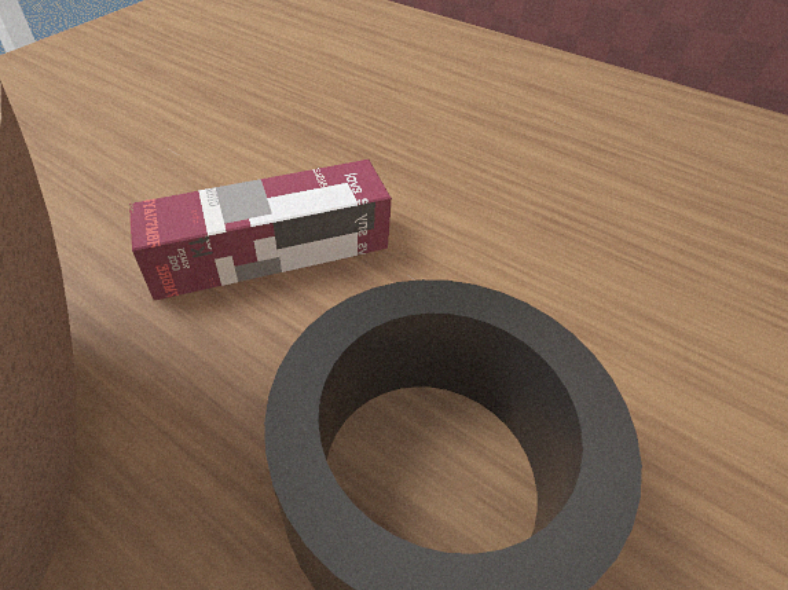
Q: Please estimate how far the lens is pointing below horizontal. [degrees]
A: 49
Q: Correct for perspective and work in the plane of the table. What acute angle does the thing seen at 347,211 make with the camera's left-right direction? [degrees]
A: 21
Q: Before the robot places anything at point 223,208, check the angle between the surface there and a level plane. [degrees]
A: 0
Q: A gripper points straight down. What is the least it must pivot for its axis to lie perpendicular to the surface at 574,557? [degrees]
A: 0
